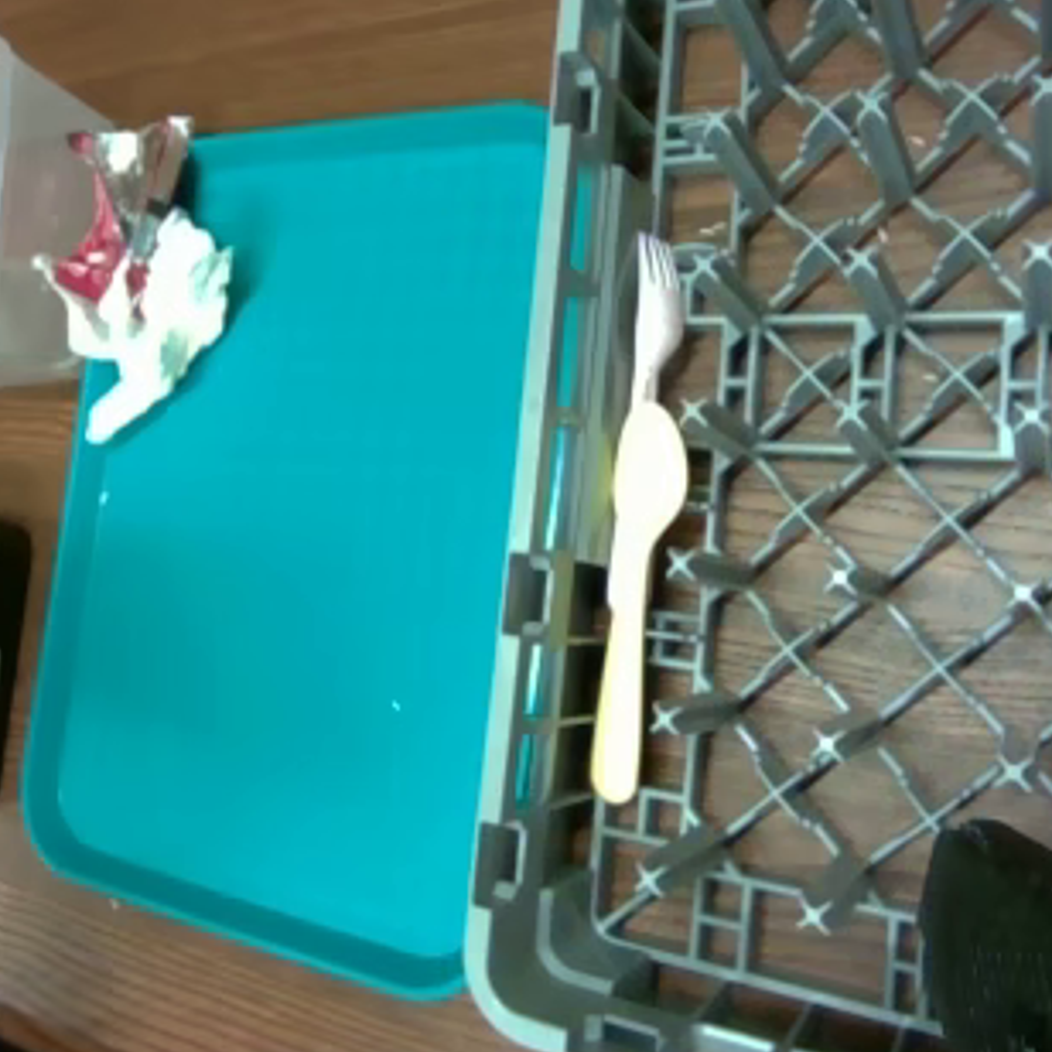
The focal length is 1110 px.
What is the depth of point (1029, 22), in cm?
41.3
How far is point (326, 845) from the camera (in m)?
0.530
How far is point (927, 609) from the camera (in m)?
0.411
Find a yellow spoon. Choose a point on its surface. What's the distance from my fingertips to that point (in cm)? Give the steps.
Where the fingertips would meet: at (427, 876), depth: about 9.5 cm
Yellow spoon: at (650, 452), depth: about 42.8 cm
Ahead = object depth - fingertip depth = 42.8 - 9.5 = 33.3 cm
Right of the fingertips: about 8.5 cm
Down from the fingertips: about -4.1 cm
Total distance = sqrt(ahead^2 + right^2 + down^2) = sqrt(33.3^2 + 8.5^2 + (-4.1)^2) = 34.6 cm
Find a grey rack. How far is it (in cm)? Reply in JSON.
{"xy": [923, 66], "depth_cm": 43.2}
